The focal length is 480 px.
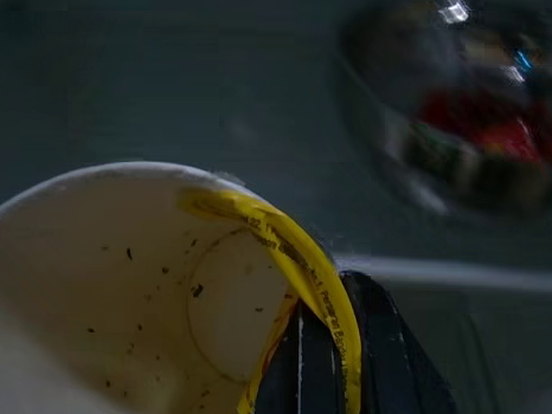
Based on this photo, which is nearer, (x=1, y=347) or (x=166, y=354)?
(x=1, y=347)

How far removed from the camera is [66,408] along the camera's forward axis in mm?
117

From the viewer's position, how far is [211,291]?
0.522ft

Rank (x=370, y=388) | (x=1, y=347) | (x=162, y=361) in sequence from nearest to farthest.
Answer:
(x=370, y=388)
(x=1, y=347)
(x=162, y=361)

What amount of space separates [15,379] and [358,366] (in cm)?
8.0

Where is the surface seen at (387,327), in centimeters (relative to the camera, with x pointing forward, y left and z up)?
(7.6, -1.8, -1.9)

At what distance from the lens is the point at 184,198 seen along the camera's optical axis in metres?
0.097

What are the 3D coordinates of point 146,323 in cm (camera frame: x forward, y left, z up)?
(14.8, 4.0, -3.6)

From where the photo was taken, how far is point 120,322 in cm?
14.0

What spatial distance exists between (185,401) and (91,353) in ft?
0.109

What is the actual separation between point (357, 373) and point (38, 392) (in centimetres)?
8.0

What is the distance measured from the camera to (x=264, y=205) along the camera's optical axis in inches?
3.07

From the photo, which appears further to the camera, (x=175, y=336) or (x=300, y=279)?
(x=175, y=336)

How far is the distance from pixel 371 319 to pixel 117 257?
0.253 ft

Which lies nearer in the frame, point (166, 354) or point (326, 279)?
point (326, 279)

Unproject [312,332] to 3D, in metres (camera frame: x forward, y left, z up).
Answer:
(0.076, -0.006, -0.020)

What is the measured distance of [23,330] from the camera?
111mm

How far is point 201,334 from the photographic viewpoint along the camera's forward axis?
0.160 meters

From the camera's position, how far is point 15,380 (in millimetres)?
107

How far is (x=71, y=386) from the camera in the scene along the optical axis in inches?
4.78

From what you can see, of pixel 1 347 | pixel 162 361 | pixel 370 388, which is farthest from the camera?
pixel 162 361
